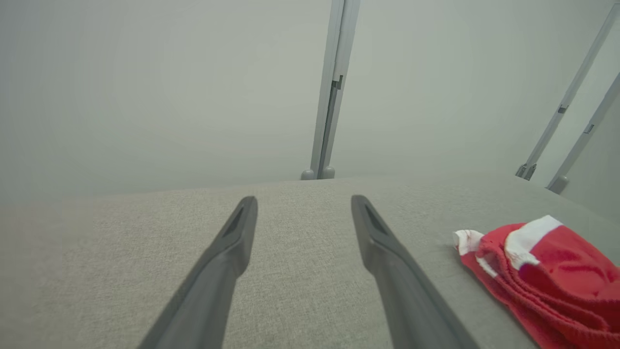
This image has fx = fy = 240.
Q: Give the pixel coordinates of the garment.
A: x=547, y=271
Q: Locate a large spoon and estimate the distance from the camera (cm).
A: I can't tell, because I don't see any large spoon.
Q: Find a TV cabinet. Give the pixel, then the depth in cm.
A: I can't see the TV cabinet here.
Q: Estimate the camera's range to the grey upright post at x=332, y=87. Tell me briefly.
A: The grey upright post at x=332, y=87 sits about 62.4 cm away.
